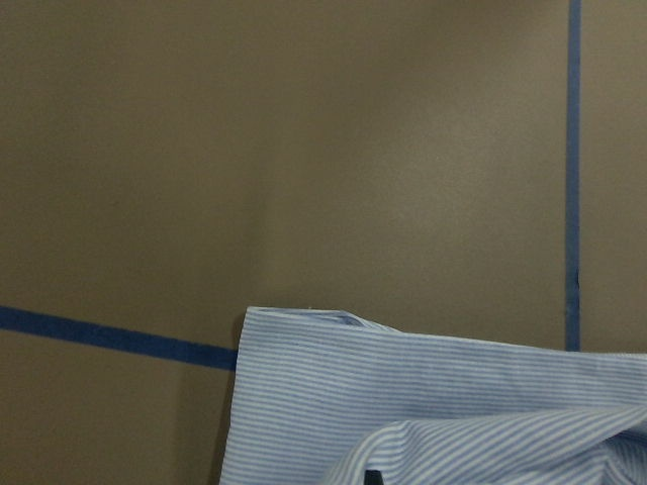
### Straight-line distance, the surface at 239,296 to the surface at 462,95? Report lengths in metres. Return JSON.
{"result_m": 0.188}

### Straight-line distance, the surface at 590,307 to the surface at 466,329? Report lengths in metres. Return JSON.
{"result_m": 0.085}

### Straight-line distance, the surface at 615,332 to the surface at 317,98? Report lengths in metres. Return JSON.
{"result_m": 0.225}

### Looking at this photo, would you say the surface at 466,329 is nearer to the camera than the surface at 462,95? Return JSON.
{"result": true}

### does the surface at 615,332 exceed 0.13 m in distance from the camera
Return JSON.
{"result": true}

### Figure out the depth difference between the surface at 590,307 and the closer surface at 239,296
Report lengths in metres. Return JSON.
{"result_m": 0.040}

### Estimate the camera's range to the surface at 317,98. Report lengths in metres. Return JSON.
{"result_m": 0.277}

